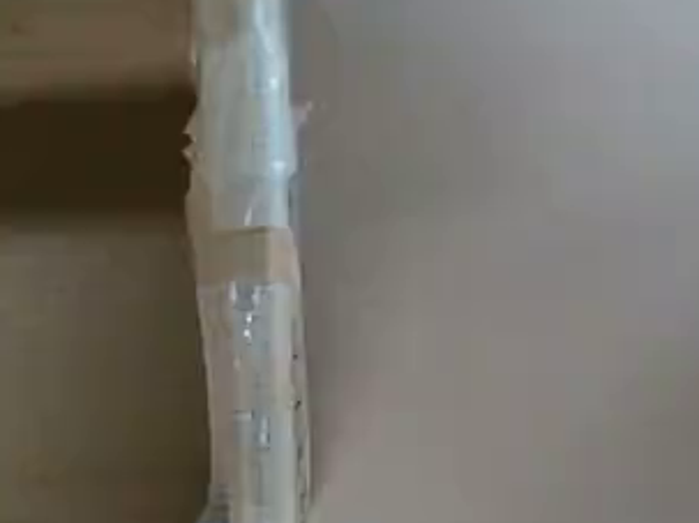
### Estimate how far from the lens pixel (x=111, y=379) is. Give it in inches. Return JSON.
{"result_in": 13.1}

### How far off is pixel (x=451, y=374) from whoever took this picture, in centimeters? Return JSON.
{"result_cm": 33.8}

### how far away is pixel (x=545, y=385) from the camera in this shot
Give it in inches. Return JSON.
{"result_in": 13.3}

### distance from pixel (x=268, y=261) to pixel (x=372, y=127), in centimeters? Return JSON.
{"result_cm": 23.7}

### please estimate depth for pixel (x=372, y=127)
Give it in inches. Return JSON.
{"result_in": 13.6}

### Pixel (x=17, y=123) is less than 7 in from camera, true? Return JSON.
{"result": false}

